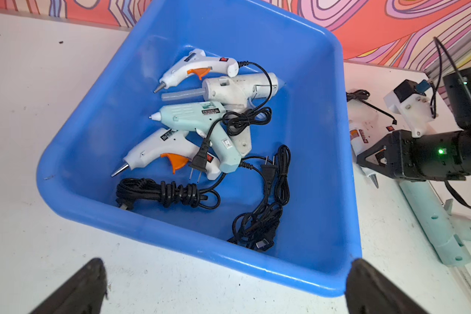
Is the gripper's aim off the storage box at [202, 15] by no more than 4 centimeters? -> No.
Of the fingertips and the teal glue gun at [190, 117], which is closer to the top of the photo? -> The teal glue gun at [190, 117].
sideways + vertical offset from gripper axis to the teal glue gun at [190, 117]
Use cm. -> Left by 5.1 centimeters; down by 6.0 centimeters.
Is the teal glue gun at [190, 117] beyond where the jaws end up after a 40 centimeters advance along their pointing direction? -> No.
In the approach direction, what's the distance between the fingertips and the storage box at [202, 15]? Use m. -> Approximately 0.431 meters.
